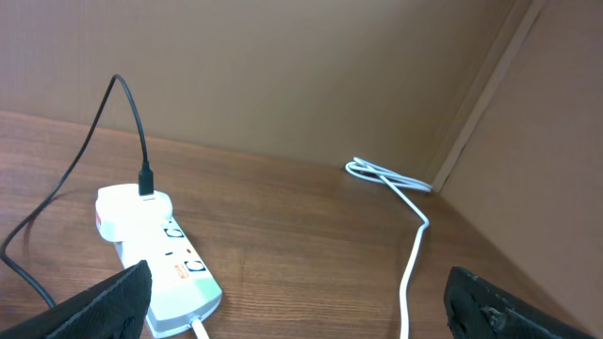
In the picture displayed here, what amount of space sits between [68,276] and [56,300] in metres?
0.027

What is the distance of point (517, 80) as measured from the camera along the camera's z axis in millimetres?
638

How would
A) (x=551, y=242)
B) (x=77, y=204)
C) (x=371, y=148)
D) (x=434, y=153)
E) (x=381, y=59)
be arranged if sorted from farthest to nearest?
(x=434, y=153)
(x=371, y=148)
(x=381, y=59)
(x=551, y=242)
(x=77, y=204)

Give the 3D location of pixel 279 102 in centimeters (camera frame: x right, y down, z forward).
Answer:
(-3.8, -13.4, 61.7)

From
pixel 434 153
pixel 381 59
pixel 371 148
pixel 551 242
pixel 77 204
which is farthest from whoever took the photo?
pixel 434 153

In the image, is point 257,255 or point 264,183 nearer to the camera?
point 257,255

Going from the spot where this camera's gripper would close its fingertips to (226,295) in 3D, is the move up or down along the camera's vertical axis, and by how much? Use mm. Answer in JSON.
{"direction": "down", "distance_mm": 94}

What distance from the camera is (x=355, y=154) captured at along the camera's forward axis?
2.337 feet

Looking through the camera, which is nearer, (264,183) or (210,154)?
(264,183)

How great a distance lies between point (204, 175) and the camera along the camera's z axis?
510 millimetres

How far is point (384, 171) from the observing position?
0.713 metres

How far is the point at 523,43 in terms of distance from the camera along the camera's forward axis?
2.125 feet

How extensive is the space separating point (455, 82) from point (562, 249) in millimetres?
384

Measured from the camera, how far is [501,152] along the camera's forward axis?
632 mm

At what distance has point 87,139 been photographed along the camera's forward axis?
1.645 feet

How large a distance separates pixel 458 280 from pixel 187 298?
0.243 metres

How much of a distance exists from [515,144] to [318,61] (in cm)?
42.7

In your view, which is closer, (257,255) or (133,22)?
(257,255)

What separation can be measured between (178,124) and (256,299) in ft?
1.322

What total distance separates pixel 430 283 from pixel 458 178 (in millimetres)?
391

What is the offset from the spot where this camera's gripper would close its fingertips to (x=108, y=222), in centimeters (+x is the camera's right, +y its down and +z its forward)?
(-17.8, 1.6, 19.1)

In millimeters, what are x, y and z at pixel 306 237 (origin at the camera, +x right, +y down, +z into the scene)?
(12, 98, 434)

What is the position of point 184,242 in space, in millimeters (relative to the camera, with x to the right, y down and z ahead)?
(-124, 80, 331)

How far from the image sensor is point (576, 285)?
455 mm

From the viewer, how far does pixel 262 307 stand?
0.310 m

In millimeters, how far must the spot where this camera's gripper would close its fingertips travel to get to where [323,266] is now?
312

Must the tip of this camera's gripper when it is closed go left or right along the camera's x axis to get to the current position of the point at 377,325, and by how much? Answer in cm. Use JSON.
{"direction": "right", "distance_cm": 8.6}
